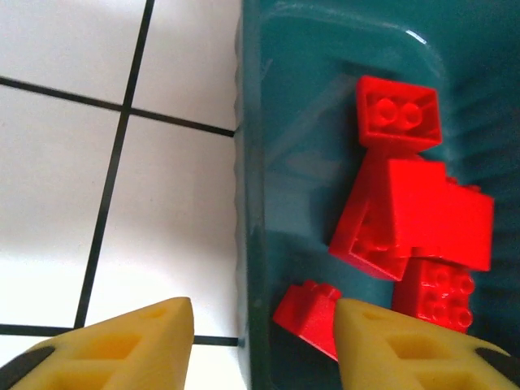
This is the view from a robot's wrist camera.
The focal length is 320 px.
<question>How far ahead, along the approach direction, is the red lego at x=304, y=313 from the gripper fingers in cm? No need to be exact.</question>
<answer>3</answer>
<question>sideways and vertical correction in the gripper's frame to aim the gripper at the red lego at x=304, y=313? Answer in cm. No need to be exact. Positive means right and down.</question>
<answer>[2, 3]</answer>
